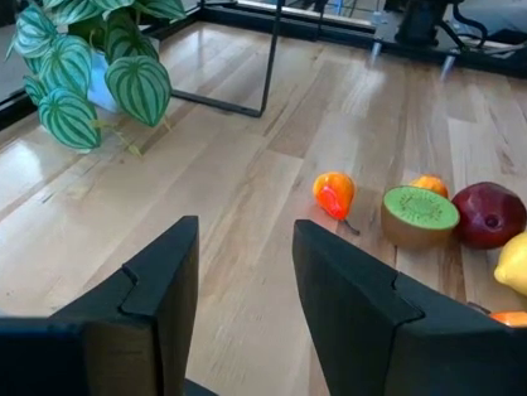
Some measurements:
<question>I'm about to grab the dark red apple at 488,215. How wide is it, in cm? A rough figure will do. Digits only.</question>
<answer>4</answer>
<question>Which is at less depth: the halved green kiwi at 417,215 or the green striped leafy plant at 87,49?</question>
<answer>halved green kiwi</answer>
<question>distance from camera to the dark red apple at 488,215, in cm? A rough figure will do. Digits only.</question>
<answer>28</answer>
